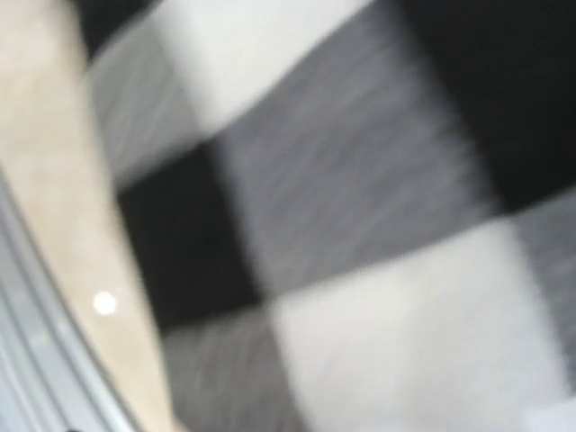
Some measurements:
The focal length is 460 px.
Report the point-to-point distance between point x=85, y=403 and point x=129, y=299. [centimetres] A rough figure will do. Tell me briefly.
Estimated: 6 centimeters.
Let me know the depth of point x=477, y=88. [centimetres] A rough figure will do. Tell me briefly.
10 centimeters, roughly.
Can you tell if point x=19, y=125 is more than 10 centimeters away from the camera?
yep
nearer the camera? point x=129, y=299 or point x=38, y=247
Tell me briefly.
Point x=129, y=299, it seems.
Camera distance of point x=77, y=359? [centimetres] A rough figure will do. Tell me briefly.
Estimated at 19 centimeters.
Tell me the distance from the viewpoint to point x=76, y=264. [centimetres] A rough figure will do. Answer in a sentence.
That's 19 centimeters.
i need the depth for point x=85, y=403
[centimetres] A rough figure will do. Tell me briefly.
About 18 centimeters from the camera.
